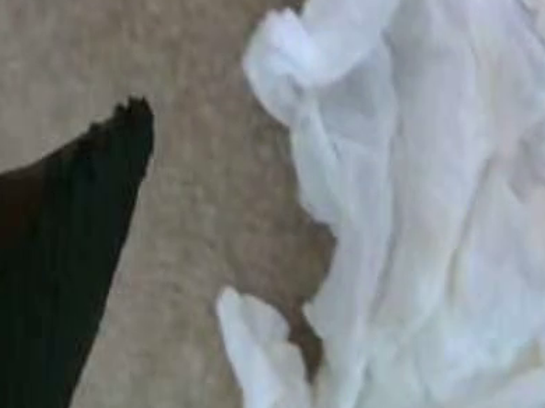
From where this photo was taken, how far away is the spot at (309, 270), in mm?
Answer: ~157 mm.
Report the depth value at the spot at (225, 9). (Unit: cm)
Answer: ~15.5 cm.
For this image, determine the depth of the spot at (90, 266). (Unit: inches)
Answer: ~4.1 in.
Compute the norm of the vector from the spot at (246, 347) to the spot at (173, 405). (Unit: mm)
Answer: ~38 mm.
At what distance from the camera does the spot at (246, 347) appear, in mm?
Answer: ~137 mm.
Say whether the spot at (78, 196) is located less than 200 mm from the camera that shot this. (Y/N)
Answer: Y.
